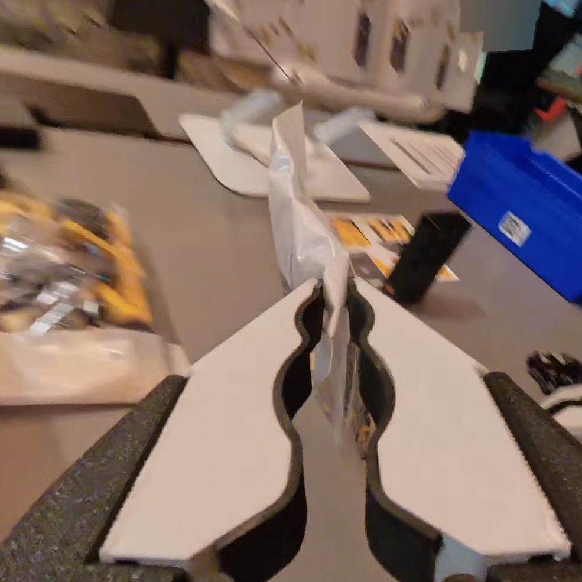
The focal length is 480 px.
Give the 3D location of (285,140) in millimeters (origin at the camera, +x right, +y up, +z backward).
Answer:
(0, 51, -172)

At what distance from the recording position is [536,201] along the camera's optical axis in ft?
2.141

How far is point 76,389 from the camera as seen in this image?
0.295 m

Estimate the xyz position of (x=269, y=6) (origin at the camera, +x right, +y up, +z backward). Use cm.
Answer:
(-1.3, 24.3, -44.0)

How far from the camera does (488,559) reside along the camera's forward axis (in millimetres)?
58

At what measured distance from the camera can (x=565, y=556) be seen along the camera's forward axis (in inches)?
2.25

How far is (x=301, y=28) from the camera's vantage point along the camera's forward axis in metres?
0.458

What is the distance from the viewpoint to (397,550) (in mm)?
68

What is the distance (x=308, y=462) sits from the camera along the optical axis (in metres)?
0.319

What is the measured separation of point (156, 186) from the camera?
514mm

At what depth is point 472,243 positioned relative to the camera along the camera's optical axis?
0.683 meters

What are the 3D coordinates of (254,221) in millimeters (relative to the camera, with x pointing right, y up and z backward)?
(-34, 71, -528)

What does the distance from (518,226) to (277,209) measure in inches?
24.74
